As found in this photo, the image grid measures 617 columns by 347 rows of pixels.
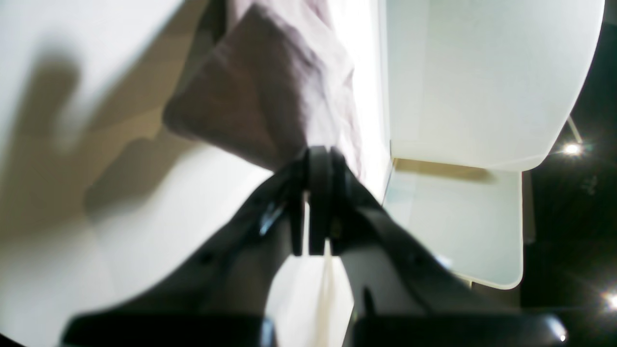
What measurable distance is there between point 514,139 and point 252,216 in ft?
2.98

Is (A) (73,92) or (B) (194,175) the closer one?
(A) (73,92)

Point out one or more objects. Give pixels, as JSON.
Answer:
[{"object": "t-shirt", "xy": [270, 91]}]

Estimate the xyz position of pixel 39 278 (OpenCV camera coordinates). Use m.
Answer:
(-0.147, 0.055, 0.137)

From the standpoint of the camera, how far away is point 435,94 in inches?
28.91

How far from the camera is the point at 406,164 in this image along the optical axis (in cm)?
109.3

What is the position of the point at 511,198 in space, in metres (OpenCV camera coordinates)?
(0.701, 0.080, 0.920)

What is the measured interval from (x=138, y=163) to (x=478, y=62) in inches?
28.87

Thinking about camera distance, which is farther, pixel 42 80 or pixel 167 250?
pixel 167 250

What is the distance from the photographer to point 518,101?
2.173 feet

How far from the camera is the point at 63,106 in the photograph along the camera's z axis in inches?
5.36

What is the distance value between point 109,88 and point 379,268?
178 millimetres

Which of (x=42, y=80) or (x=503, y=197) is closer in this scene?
(x=42, y=80)

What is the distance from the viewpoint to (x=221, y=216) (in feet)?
0.79

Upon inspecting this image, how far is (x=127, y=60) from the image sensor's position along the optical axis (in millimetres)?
159

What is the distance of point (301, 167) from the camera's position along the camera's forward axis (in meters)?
0.11

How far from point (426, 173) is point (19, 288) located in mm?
1109

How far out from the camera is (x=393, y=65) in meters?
0.71
